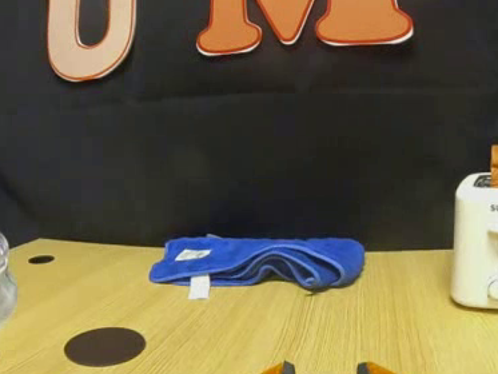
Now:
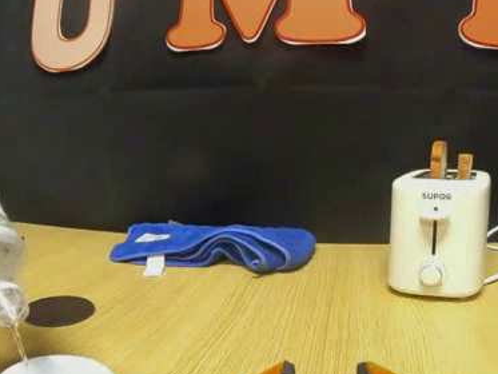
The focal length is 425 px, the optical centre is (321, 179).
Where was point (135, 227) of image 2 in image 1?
[172, 243]
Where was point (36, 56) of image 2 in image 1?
[55, 66]
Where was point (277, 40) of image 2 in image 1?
[317, 41]
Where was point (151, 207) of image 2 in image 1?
[185, 220]
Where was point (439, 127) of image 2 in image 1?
[490, 129]
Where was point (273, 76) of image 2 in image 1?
[313, 80]
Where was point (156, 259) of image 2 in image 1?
[201, 280]
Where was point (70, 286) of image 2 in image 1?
[113, 315]
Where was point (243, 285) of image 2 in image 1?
[298, 305]
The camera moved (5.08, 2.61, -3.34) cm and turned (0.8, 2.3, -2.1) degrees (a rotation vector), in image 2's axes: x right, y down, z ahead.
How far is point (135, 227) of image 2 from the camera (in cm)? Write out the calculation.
In image 1: (172, 243)
Lens distortion: too large to triangulate
Depth by eye ~ 78.2 cm
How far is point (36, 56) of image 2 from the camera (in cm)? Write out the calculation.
In image 1: (55, 66)
Lens distortion: too large to triangulate
Depth by eye ~ 77.5 cm
